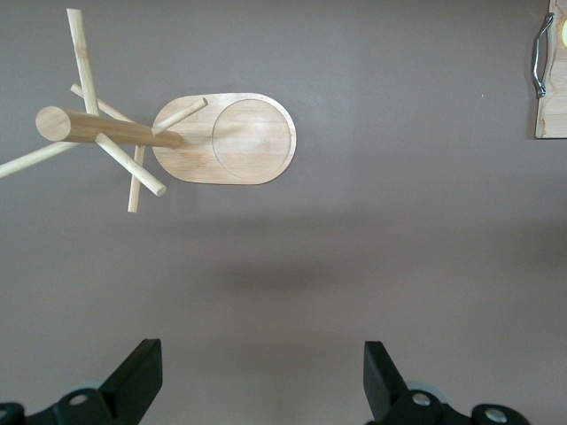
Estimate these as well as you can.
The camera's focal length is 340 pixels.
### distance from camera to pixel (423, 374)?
It's about 60.8 centimetres away.

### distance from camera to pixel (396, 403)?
It's about 10.5 centimetres away.

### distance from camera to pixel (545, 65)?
It's about 50.7 centimetres away.

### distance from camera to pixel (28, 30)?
It's about 49.7 centimetres away.

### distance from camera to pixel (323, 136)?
It's about 52.8 centimetres away.

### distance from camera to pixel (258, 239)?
It's about 55.7 centimetres away.

